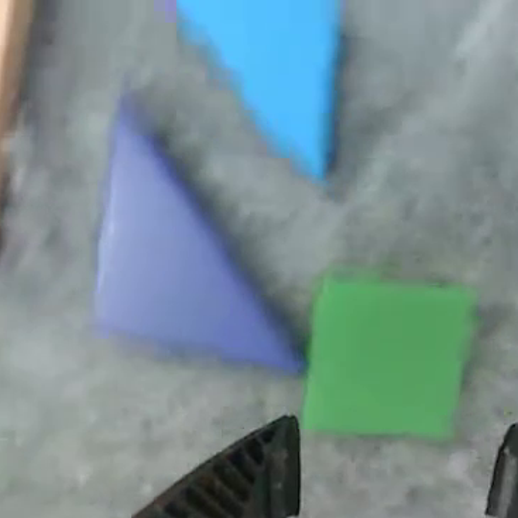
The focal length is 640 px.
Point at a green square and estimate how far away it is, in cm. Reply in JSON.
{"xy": [388, 353], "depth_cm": 14.1}
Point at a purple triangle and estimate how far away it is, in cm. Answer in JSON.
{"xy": [174, 268], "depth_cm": 13.5}
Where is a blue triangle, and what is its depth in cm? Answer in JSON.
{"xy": [270, 71], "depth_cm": 12.7}
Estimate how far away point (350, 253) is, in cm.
14.6
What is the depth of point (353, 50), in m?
0.134
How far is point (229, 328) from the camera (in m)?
0.139
